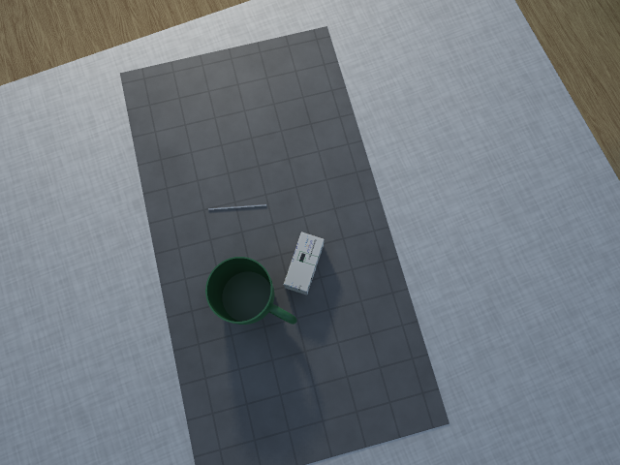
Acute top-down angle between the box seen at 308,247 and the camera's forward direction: 17°
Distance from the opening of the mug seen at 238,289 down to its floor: 84 millimeters
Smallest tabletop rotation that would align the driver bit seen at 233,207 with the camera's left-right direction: 4°
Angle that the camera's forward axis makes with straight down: 13°
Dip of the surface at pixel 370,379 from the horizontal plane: 0°
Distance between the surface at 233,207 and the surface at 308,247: 128 millimeters
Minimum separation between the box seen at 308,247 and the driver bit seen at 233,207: 67 millimeters
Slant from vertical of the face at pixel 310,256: 90°
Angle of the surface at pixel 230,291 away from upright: 89°
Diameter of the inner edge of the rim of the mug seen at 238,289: 75 millimeters
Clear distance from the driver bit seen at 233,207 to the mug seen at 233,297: 88 millimeters
